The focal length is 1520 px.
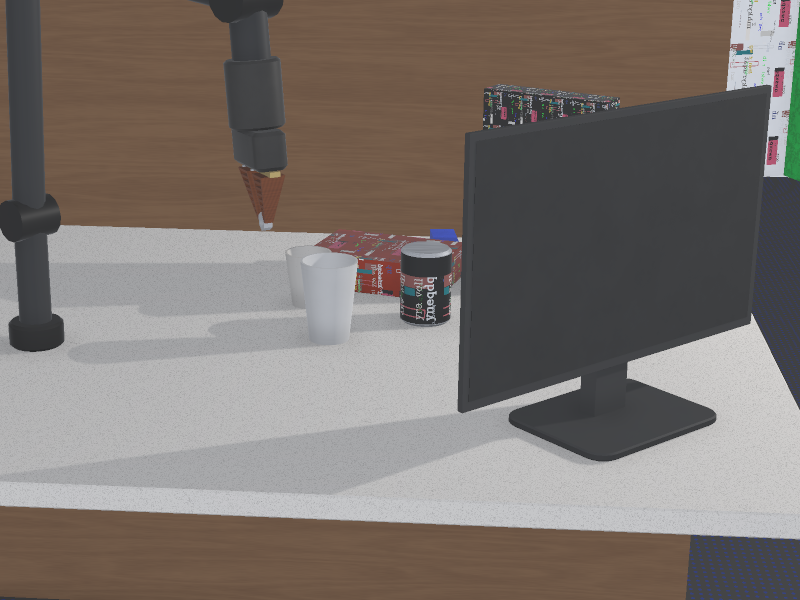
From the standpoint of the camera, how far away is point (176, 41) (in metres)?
2.709

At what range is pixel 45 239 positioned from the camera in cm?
205.3

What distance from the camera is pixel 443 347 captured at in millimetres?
2114

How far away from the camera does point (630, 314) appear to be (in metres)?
1.832

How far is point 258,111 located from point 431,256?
0.549 metres

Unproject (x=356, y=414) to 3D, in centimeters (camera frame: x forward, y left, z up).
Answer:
(187.5, 5.4, -14.1)

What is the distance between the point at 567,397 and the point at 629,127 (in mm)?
365

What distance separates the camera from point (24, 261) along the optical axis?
2.047 m

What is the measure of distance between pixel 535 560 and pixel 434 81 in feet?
3.153

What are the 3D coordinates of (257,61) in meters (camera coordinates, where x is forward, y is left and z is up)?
(1.660, 0.156, 0.260)

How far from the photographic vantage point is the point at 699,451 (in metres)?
1.781

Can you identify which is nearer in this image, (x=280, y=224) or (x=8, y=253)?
(x=8, y=253)

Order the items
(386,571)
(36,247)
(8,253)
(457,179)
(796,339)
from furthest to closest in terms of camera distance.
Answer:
(796,339)
(386,571)
(457,179)
(8,253)
(36,247)

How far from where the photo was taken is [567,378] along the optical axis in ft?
5.862

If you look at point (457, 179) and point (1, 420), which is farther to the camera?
point (457, 179)

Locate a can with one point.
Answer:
(425, 283)

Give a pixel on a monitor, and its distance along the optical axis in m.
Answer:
[607,260], 1.780 m

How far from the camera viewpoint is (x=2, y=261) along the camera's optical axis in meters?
2.480

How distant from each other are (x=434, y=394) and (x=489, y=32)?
0.941 m
